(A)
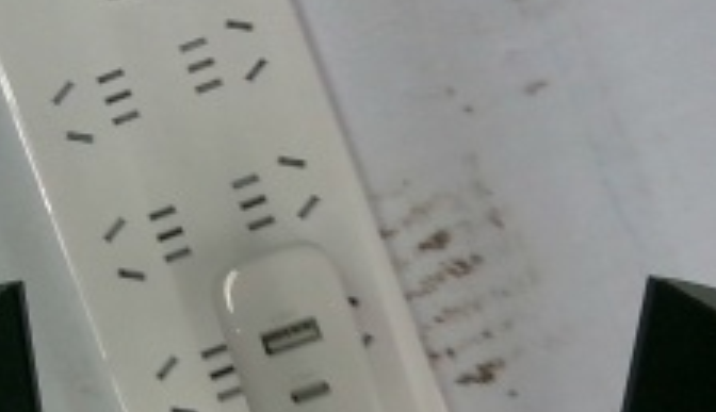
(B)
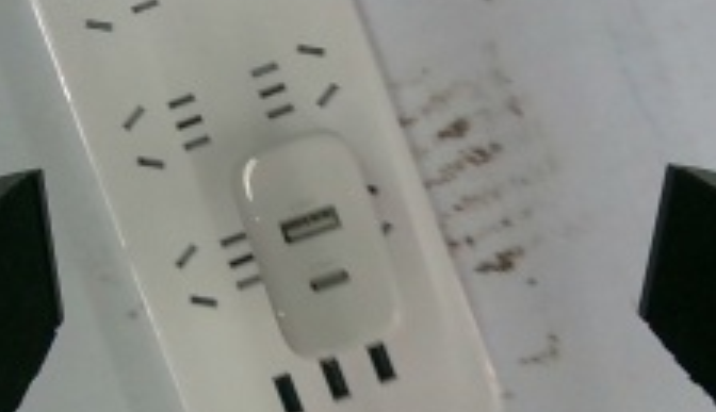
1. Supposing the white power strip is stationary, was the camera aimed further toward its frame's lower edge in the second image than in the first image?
Yes.
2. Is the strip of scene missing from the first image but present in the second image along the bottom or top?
Bottom.
